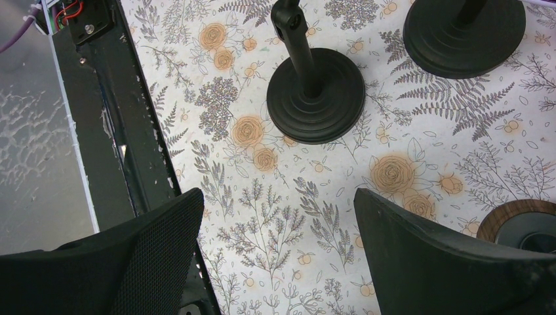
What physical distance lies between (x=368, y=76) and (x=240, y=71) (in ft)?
0.516

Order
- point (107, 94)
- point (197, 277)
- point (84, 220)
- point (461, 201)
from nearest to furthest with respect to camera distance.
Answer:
point (461, 201) < point (197, 277) < point (84, 220) < point (107, 94)

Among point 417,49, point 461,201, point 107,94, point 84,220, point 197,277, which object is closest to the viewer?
point 461,201

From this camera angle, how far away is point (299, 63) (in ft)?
0.795

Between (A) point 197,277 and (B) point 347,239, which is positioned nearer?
(B) point 347,239

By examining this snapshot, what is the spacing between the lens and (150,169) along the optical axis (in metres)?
0.369

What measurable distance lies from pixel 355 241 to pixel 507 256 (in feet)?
0.799

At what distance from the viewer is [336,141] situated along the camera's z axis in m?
0.317

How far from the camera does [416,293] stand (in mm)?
84

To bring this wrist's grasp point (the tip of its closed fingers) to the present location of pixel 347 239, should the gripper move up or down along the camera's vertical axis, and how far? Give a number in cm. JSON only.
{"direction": "down", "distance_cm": 6.4}

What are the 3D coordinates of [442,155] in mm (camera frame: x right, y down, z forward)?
(166, -6, 288)

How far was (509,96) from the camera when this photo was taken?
0.926ft

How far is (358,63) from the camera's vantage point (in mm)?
327

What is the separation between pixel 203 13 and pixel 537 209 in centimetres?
44.5

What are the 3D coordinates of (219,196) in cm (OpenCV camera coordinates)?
(-7.4, 4.3, 34.1)

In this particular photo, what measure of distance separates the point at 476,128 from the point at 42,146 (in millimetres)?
572

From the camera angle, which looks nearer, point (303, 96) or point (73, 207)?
point (303, 96)

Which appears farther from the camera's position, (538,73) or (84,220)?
(84,220)

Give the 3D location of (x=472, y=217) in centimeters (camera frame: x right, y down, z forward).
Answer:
(18.6, 5.5, 27.3)

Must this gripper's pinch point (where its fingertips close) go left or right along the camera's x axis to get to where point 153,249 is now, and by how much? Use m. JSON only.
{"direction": "left", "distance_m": 0.041}

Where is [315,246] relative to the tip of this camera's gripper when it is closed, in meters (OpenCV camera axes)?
(0.038, 0.074, 0.155)

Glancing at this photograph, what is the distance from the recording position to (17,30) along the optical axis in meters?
0.478

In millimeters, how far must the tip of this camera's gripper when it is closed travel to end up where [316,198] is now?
169

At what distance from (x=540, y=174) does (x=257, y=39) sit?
339 millimetres

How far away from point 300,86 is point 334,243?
0.573 feet

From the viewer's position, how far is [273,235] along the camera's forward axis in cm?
31.7

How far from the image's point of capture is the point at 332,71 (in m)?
0.314
